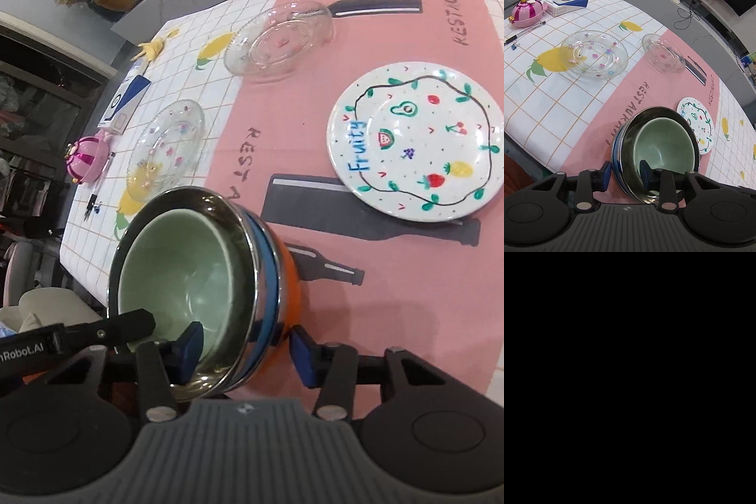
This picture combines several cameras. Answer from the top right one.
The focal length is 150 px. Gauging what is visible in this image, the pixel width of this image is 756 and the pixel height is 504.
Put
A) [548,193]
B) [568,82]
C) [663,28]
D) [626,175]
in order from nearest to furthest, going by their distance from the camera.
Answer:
[548,193], [626,175], [568,82], [663,28]

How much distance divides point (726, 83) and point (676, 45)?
4.328 ft

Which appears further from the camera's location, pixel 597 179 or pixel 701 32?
pixel 701 32

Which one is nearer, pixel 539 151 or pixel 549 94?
pixel 539 151

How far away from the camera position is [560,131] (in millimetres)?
211

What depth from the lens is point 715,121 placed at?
15.63 inches

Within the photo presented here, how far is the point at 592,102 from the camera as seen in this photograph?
24.8cm

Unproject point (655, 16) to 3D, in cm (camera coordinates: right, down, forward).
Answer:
(26.4, -109.7, 113.7)

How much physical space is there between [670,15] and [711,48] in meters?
0.524

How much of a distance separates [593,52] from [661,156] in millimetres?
252

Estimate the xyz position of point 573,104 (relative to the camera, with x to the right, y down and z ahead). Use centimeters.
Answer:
(-9.6, -3.7, 23.3)

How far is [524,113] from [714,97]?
1.724 feet

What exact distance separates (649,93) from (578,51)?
7.02 inches

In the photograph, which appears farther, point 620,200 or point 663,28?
point 663,28

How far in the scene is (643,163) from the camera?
0.133 metres

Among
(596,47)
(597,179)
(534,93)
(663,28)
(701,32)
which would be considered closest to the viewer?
(597,179)

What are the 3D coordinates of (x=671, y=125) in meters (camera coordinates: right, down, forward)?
(0.051, -0.001, 0.176)

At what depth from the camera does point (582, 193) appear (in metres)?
0.068

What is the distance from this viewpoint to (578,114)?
9.14 inches

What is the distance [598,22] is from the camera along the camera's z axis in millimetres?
317

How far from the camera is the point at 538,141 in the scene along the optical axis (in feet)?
0.628

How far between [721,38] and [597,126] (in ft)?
5.678

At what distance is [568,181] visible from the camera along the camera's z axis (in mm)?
92
